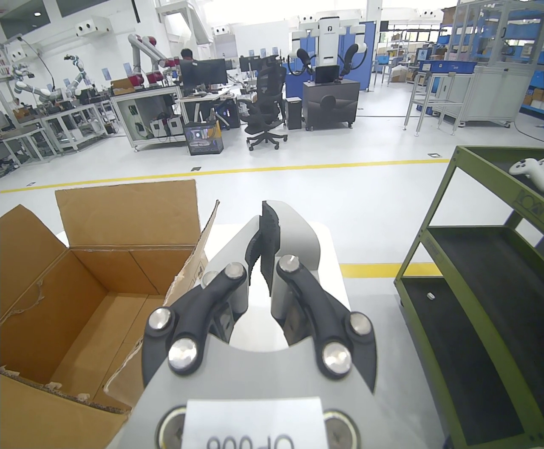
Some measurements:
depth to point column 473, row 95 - 99 inches
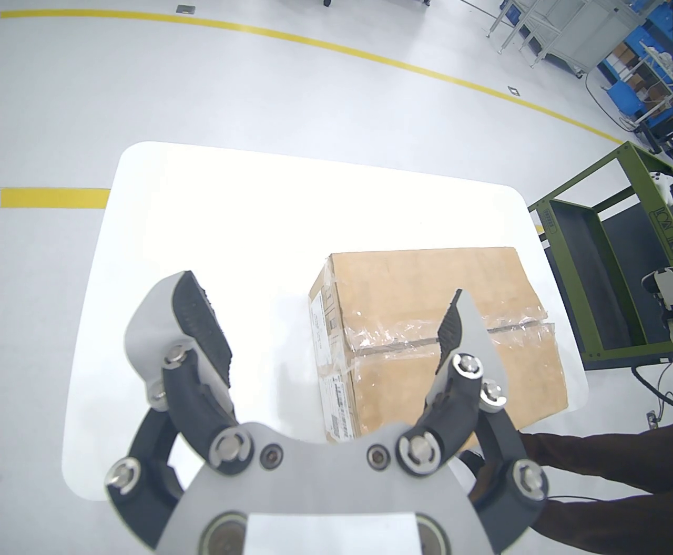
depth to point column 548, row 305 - 23 inches
